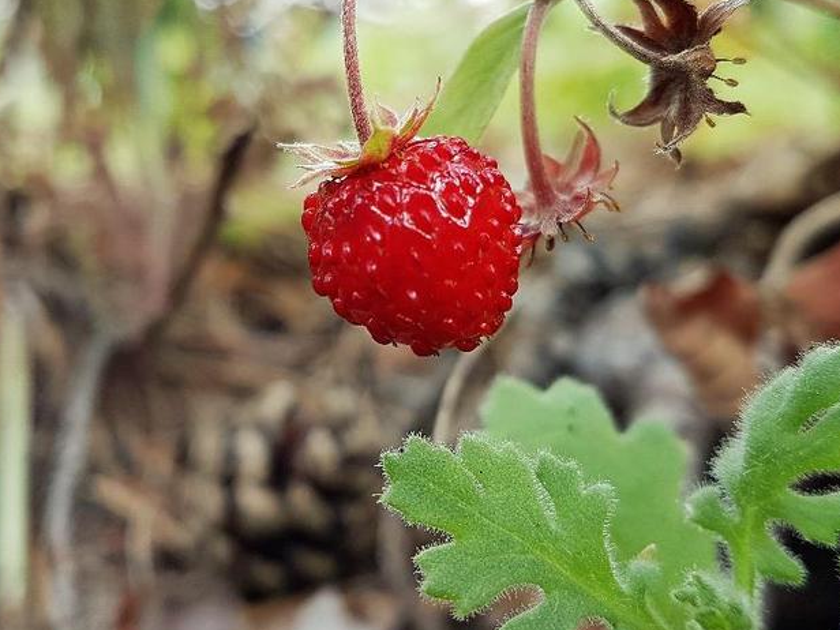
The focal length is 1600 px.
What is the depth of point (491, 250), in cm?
9.7
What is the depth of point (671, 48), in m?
0.098
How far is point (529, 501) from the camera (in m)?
0.096
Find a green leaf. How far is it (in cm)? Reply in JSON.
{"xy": [640, 518], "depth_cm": 10.8}
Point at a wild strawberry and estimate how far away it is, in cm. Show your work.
Position in the image: (419, 246)
Edges: (302, 218), (516, 270)
Span in the image = sqrt((516 - 302)^2 + (270 - 218)^2) = 220 px
Physical span: about 1.3 cm
Depth = focal length * physical span / span in the image = 1600 * 1.3 / 220 = 9.5 cm
